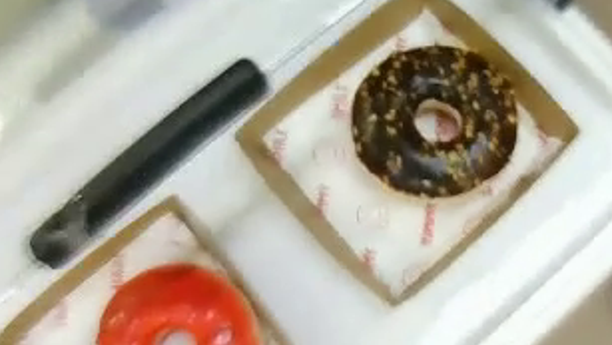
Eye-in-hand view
Sliding the red glazed donut straight sideways out of the frame, which way is the longer trip, right or left? right
Does a leftward nudge carry the red glazed donut away from the centre or toward the centre of the image? away from the centre
Say the cardboard box at 417,0 is blown rightward. Does it drift toward the edge or the middle of the image? the edge
